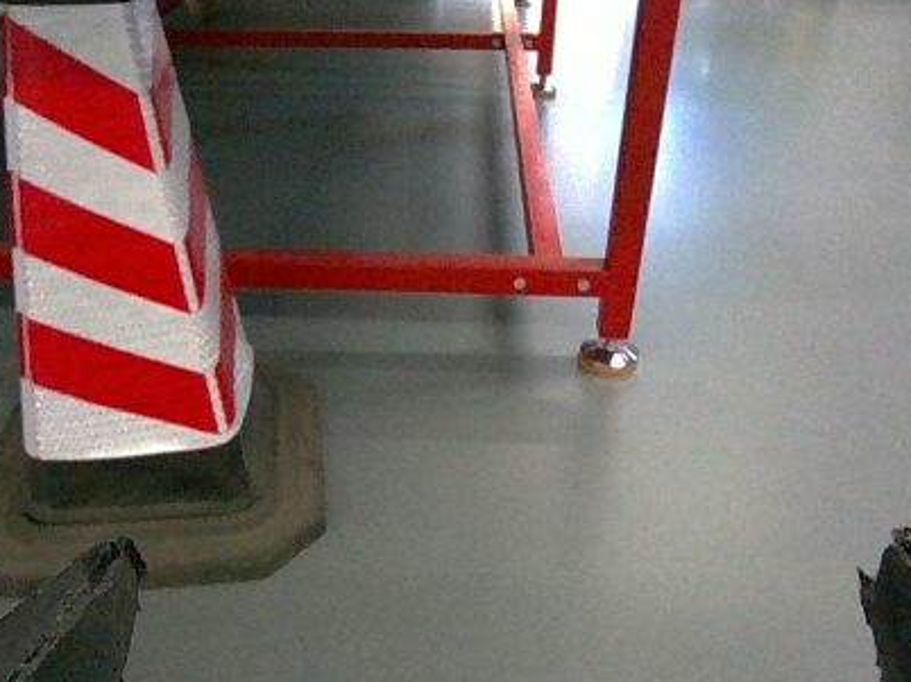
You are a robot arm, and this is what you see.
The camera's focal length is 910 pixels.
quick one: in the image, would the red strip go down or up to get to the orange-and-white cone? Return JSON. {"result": "down"}
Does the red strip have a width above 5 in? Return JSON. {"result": false}
